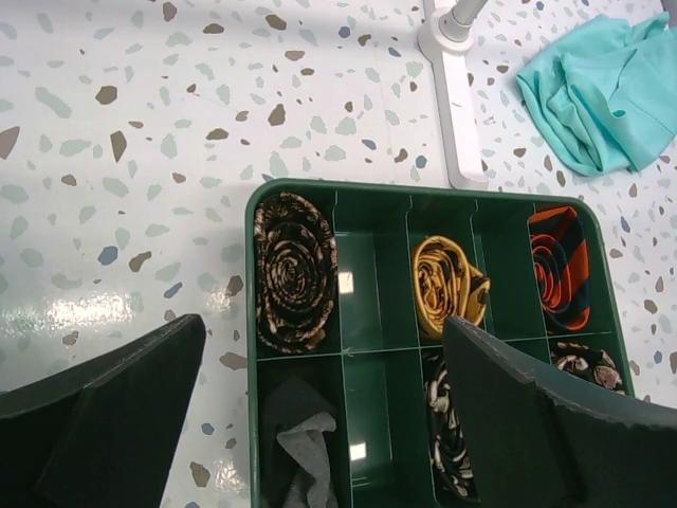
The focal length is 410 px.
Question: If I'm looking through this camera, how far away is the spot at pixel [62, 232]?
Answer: Maybe 304 mm.

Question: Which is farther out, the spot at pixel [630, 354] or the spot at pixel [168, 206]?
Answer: The spot at pixel [630, 354] is farther.

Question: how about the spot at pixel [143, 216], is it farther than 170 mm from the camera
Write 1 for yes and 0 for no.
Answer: 1

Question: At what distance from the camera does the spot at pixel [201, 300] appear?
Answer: Roughly 324 mm from the viewpoint.

